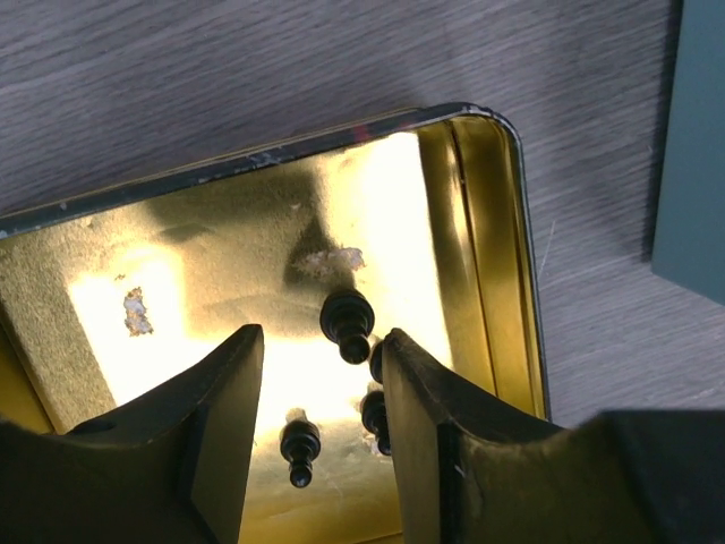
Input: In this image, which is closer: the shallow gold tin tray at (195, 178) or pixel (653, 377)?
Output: The shallow gold tin tray at (195, 178).
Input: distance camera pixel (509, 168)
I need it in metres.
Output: 0.122 metres.
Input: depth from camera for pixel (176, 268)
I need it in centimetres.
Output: 16.6 centimetres.
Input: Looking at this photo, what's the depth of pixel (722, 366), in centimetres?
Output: 20.9 centimetres.
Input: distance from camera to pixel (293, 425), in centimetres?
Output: 18.9 centimetres.
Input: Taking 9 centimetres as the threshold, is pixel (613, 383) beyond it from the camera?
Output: Yes.
